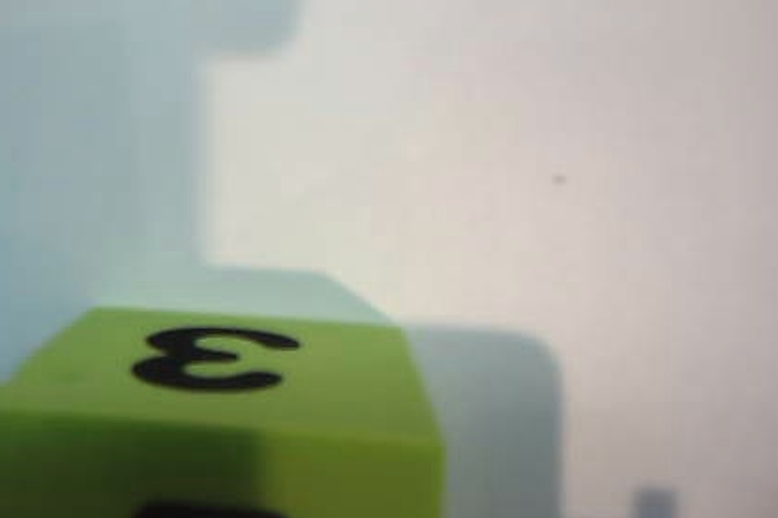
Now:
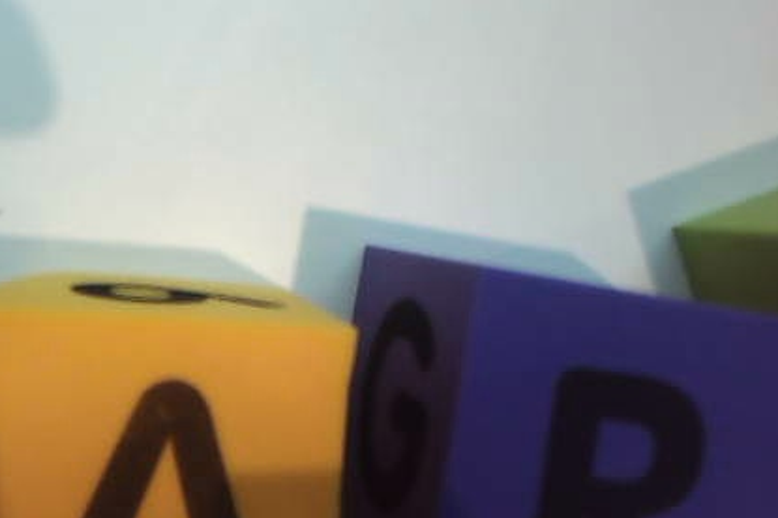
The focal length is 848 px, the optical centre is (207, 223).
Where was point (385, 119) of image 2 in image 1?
out of view
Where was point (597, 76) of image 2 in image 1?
out of view
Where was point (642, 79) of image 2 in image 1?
out of view
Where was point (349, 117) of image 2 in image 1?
out of view
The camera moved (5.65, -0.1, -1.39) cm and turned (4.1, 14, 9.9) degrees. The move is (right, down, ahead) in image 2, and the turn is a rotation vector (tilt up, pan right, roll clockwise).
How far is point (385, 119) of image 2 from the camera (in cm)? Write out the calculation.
Match in image 1: out of view, so can't triangulate
Estimated depth: about 15.6 cm
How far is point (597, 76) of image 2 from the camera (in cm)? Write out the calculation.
Match in image 1: out of view, so can't triangulate
Estimated depth: about 16.0 cm
